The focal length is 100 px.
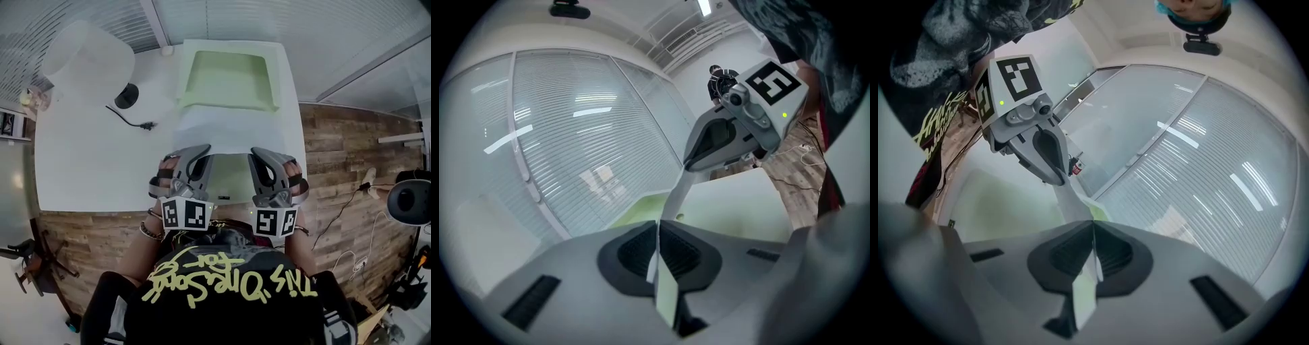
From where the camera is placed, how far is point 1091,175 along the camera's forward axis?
26.30 inches

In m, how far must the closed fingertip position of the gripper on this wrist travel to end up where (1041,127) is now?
0.146

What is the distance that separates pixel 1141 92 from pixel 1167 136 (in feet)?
1.662

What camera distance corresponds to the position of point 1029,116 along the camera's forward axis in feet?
0.370

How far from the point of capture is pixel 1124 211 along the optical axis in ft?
1.641

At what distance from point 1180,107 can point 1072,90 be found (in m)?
1.831

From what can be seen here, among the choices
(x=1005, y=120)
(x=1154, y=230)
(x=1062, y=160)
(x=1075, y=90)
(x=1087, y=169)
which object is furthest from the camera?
(x=1075, y=90)

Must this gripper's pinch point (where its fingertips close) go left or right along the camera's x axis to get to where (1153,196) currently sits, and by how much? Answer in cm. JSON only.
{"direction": "right", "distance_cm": 29.7}

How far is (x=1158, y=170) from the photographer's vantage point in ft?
1.536

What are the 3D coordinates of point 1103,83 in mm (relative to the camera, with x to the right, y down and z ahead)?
(116, -1073, 1002)

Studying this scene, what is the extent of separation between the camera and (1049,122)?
154 mm

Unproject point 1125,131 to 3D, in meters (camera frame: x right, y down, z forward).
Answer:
(0.213, -0.273, 0.640)

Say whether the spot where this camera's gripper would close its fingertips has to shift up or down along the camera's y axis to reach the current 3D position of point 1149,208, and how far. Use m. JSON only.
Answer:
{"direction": "down", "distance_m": 0.124}

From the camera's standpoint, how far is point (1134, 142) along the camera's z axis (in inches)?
22.91

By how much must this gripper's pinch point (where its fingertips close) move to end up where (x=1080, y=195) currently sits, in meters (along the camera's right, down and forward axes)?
(-0.038, 0.032, 0.246)

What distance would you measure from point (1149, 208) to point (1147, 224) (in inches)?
3.07

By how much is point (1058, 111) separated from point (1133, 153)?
1.775m

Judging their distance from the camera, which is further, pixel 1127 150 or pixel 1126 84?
pixel 1126 84

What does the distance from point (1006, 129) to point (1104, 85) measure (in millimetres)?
1304

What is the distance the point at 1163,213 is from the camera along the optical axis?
395 mm

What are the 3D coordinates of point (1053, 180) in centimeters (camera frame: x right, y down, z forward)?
(-6.2, 1.3, 14.7)

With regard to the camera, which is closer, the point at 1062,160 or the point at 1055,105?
the point at 1062,160

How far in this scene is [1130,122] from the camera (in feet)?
2.109

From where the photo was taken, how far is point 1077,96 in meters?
1.587

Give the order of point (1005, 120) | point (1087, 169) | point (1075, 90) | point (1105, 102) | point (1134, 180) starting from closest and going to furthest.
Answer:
point (1005, 120) < point (1134, 180) < point (1087, 169) < point (1105, 102) < point (1075, 90)

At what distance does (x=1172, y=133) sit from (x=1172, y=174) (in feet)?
0.787
